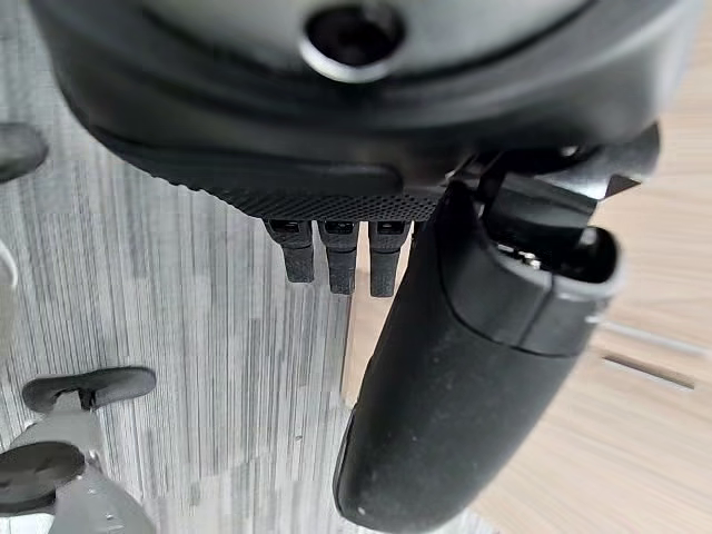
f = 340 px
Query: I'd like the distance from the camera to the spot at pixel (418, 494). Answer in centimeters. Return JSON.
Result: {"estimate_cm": 7.3}
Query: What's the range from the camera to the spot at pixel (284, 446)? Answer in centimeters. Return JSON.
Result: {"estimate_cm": 85.7}
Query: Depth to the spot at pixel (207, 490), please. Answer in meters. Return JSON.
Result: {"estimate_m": 0.751}
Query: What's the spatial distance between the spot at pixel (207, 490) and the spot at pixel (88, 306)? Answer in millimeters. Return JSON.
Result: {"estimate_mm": 489}
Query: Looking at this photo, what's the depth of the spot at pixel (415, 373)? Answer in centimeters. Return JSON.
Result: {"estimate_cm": 6.2}
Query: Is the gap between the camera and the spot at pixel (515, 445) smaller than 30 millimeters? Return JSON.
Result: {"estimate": false}
